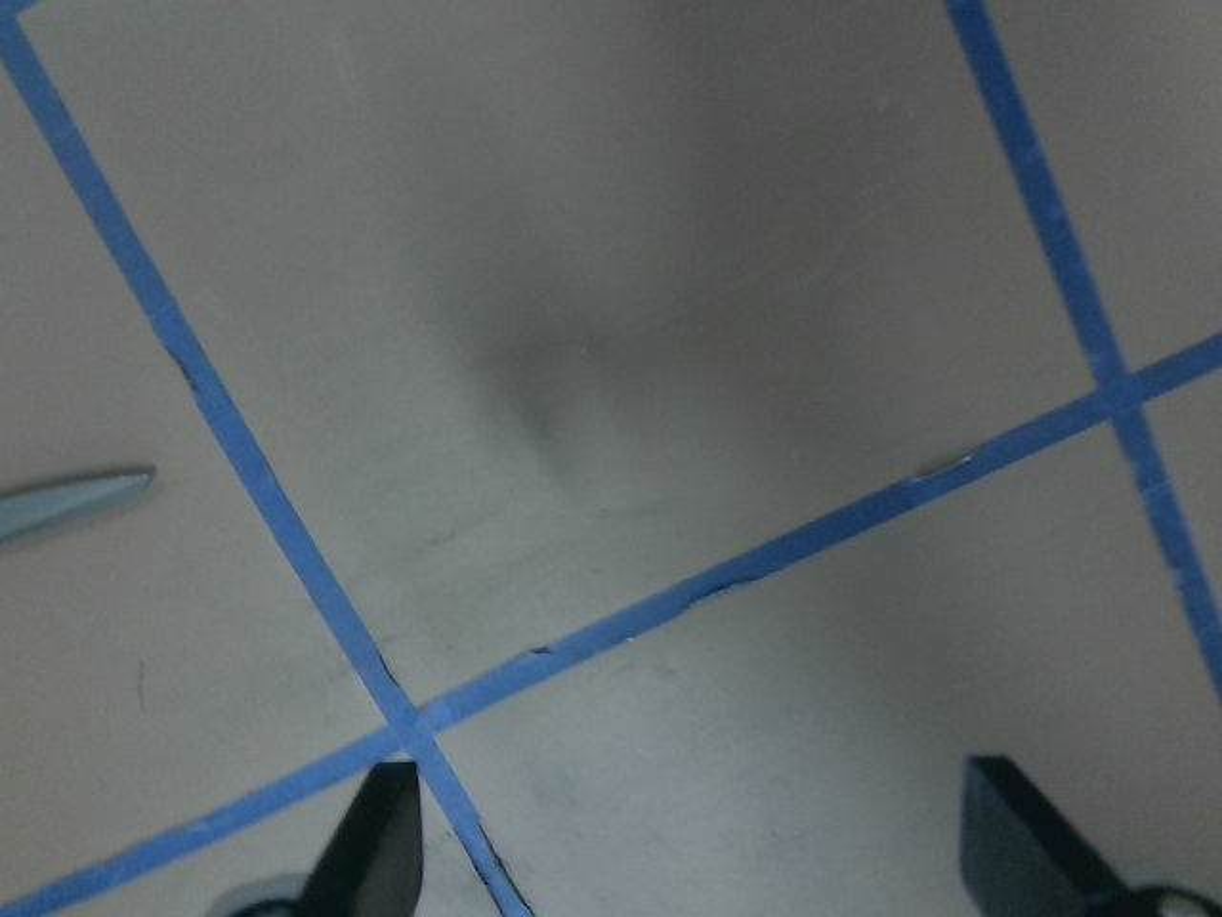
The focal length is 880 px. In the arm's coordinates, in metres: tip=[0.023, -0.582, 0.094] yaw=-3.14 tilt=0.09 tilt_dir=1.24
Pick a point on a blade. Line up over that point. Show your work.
Blade: at (31, 511)
Going straight down, the gripper lands at: (668, 601)
Offset right in the picture ≈ -0.181 m
Offset up in the picture ≈ 0.027 m
Picture right, in the arm's axes = (cos(yaw), sin(yaw)) = (cos(-3.14), sin(-3.14)) = (-1.000, -0.002)
Picture up, in the arm's axes = (-sin(yaw), cos(yaw)) = (0.002, -1.000)
Move = offset right × picture right + offset up × picture up = -0.181 × (-1.000, -0.002) + 0.027 × (0.002, -1.000) = (0.181, -0.027) m
Goal = tip + move = (0.023, -0.582) + (0.181, -0.027) = (0.204, -0.609) m
Length of the move = √(0.181² + (-0.027)²) = 0.183 m
Lined up already (within 0.02 m)? 0.183 ≥ 0.02, so no
